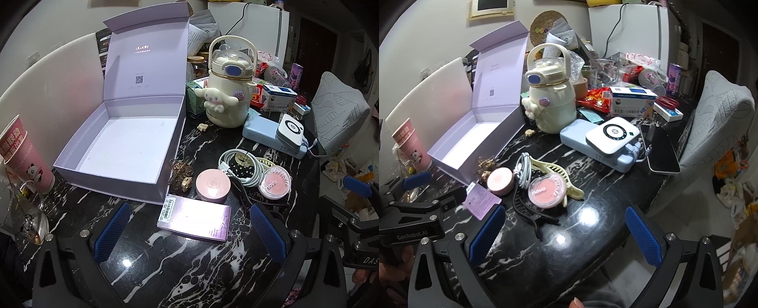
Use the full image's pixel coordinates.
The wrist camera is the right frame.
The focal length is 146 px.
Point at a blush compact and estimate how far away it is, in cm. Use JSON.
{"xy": [547, 190], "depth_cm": 19.7}
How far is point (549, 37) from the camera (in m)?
0.38
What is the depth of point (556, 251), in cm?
16.6
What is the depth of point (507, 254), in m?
0.16
